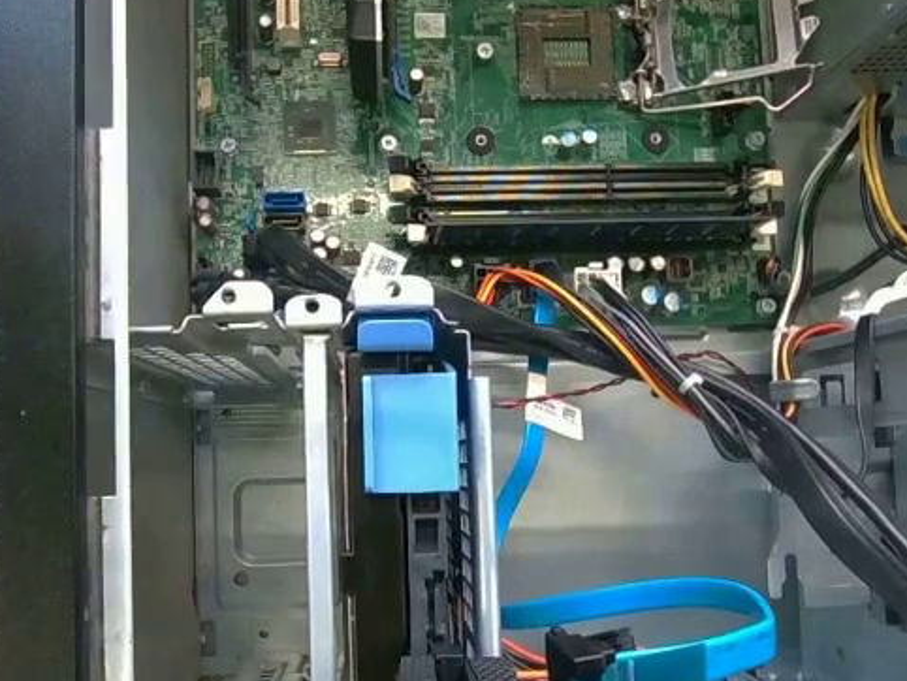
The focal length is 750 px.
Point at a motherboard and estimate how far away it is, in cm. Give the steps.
Position in the image: (428, 102)
Edges: (196, 136), (766, 136)
Span in the image = 766 - 196 = 570 px
Real span ~ 24.1 cm
Distance = focal length * real span / span in the image = 750 * 24.1 / 570 = 31.7 cm
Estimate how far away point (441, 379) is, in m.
0.17
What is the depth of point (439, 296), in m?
0.23
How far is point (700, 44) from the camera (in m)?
0.32
